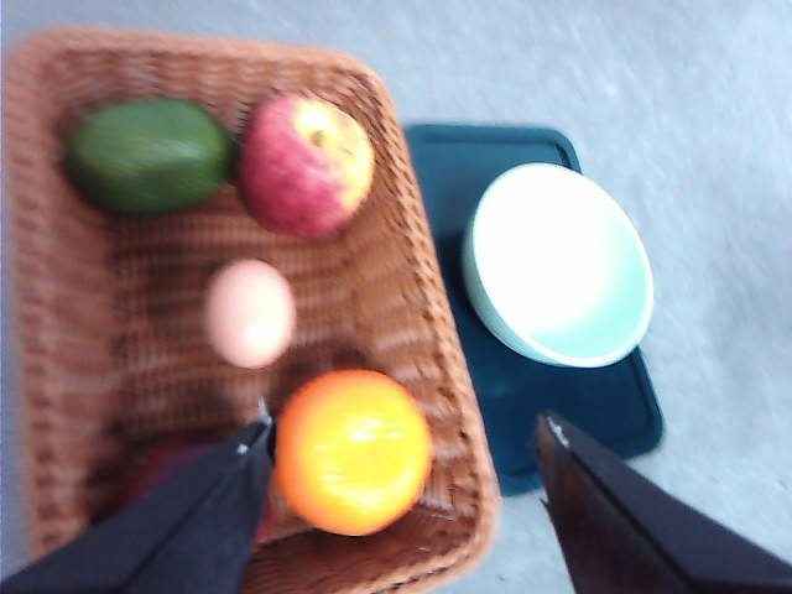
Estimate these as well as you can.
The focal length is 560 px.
<question>Is the egg wider than 0.09 meters across?
a. No
b. Yes</question>
<answer>a</answer>
<question>Which direction, right or left, gets the egg over to the basket at <119, 370>?
a. left
b. right</question>
<answer>a</answer>
<question>Is the green fruit at <157, 155> too wide to fit between gripper fingers that open to 0.03 meters?
a. Yes
b. No</question>
<answer>a</answer>
